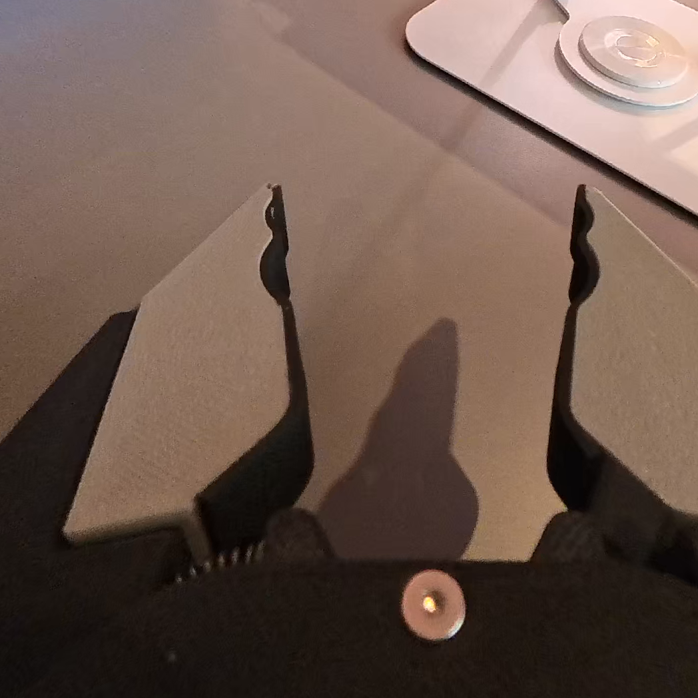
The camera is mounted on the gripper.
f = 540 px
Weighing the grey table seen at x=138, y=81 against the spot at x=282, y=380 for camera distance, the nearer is the spot at x=282, y=380.
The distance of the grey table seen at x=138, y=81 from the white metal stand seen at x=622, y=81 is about 9.8 inches.
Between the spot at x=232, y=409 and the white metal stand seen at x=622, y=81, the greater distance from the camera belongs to the white metal stand seen at x=622, y=81.
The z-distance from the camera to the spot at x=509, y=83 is 9.9 inches.
